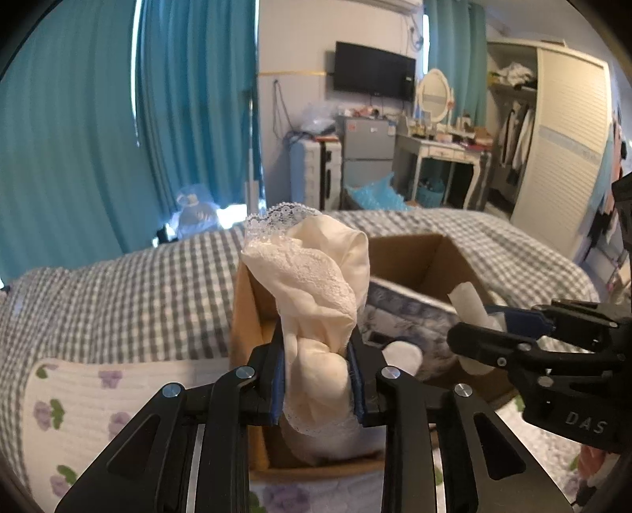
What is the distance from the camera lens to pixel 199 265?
1.125ft

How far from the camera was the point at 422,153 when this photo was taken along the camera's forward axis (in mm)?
1560

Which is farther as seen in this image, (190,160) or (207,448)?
(190,160)

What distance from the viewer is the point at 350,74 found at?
4.635 ft

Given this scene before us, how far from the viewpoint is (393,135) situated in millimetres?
1491

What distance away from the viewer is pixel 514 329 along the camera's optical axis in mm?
109

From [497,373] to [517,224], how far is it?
2.486m

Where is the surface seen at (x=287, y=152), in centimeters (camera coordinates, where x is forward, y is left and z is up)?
(176.5, 20.2, 88.8)

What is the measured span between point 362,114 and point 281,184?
86.4cm

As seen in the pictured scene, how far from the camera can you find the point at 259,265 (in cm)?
9.7

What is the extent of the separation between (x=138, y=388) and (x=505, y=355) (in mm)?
328

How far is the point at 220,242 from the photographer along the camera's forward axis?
15.12 inches

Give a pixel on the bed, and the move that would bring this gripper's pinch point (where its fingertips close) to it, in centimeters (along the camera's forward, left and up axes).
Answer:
[118,284], offset (18.1, 32.7, 0.3)

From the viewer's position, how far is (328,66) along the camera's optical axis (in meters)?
1.390

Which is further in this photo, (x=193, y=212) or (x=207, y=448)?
(x=193, y=212)

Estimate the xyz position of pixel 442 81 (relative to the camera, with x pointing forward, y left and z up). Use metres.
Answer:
(1.474, -1.148, 1.647)

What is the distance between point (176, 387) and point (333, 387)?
0.056 m

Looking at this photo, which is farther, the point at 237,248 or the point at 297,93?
the point at 297,93
